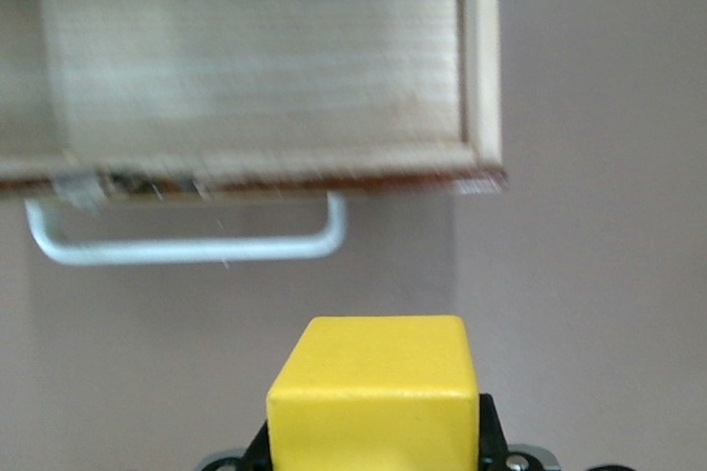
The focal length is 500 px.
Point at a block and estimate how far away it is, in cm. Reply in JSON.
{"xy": [372, 398], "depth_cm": 11.5}
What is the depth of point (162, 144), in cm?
28.5
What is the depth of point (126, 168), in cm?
23.5
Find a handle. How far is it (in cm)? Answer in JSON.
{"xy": [68, 252], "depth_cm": 26.1}
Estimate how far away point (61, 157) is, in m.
0.285
